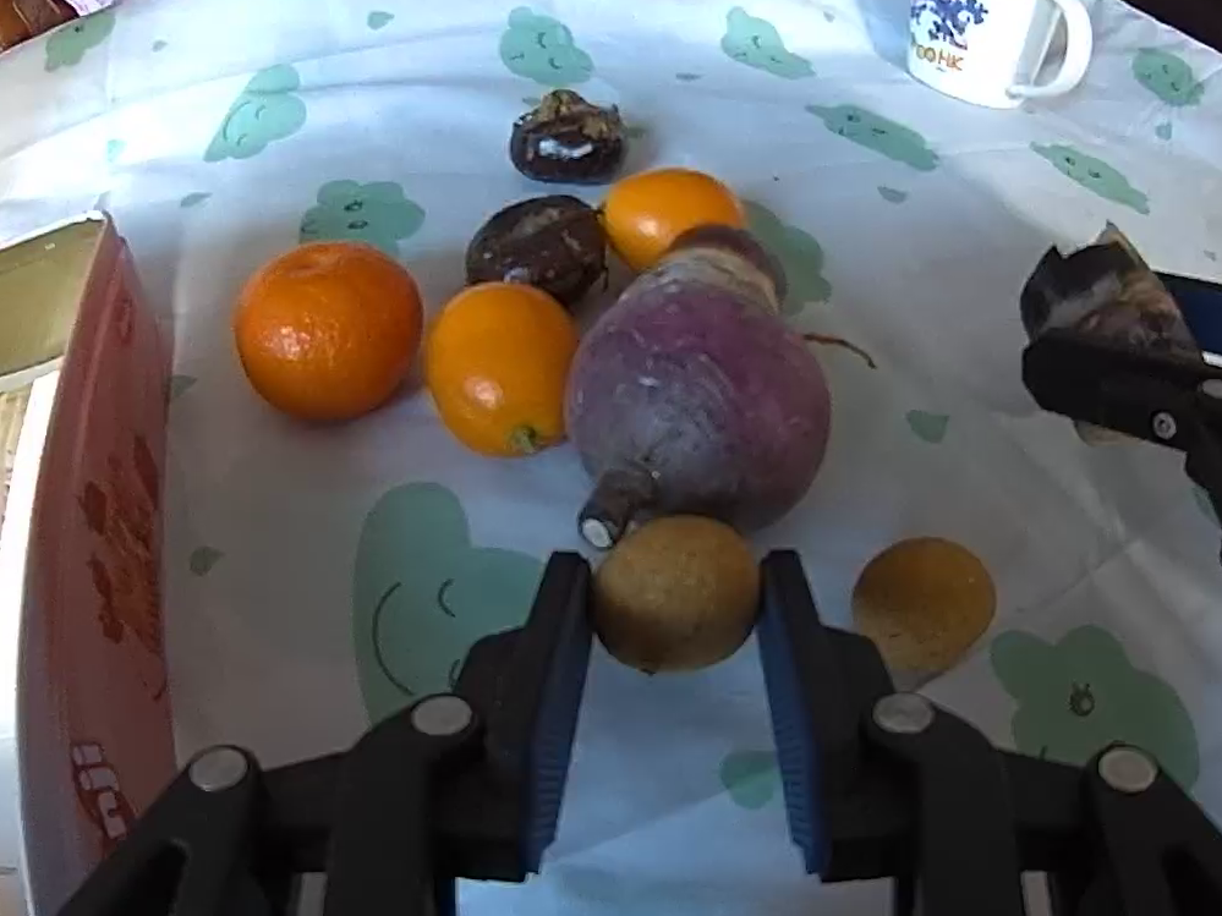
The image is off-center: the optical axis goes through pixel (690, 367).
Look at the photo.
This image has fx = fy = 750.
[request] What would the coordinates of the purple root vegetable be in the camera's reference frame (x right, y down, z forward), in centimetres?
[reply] 0.5, 0.2, 12.6
